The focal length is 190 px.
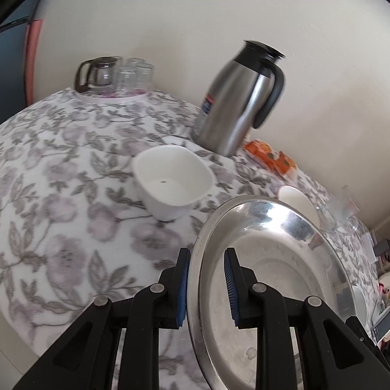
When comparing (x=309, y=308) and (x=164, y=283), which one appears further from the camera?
(x=164, y=283)

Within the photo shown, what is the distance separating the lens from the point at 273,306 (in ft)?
0.210

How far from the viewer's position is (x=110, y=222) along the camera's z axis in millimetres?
239

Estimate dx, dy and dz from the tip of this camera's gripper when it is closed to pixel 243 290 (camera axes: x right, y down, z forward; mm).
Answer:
(17, 5, -46)

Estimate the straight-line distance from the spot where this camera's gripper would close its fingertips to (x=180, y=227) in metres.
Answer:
0.147

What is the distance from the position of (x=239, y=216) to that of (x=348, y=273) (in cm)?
41.3

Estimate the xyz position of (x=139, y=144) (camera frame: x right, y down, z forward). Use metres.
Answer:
(-0.108, -0.099, 0.338)

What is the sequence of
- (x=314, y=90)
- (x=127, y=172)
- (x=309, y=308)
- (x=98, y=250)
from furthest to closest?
(x=314, y=90), (x=127, y=172), (x=98, y=250), (x=309, y=308)

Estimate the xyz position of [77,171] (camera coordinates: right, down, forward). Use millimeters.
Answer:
(-203, -44, 270)

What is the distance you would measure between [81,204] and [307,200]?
1.361 ft

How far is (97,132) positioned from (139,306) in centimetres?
38.3

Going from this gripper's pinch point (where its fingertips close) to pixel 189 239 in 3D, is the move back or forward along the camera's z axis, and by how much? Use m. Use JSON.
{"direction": "forward", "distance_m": 0.136}

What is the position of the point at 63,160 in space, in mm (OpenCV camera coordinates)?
(-242, -68, 272)

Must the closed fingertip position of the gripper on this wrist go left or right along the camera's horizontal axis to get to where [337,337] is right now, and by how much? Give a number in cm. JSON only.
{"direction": "right", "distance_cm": 4.9}

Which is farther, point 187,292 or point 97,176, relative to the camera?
point 97,176

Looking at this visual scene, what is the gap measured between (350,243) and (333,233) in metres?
0.105

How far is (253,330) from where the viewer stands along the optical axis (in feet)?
0.384

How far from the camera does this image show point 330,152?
489 mm

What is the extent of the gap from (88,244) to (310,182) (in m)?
0.609

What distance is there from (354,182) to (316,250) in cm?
54.8

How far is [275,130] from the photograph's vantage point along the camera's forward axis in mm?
537

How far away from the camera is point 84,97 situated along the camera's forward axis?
0.405 metres

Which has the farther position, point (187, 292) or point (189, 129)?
point (189, 129)

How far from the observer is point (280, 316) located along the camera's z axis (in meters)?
0.057

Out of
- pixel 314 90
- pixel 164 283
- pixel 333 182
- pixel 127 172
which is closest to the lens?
pixel 164 283

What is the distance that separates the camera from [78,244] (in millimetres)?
203

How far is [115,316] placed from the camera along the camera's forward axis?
0.208 feet
